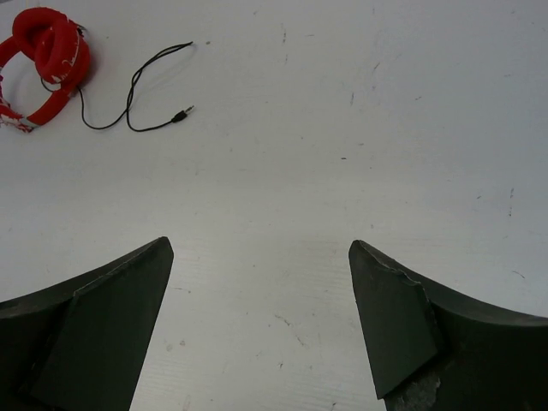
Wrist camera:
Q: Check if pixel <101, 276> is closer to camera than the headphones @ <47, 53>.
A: Yes.
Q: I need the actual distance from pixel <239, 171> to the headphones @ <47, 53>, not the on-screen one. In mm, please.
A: 373 millimeters.
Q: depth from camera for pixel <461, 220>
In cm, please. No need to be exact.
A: 27 centimeters.
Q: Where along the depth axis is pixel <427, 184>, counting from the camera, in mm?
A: 292 millimeters.
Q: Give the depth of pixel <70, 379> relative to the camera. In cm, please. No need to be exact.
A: 8 centimeters.
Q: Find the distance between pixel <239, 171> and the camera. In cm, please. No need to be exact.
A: 36 centimeters.
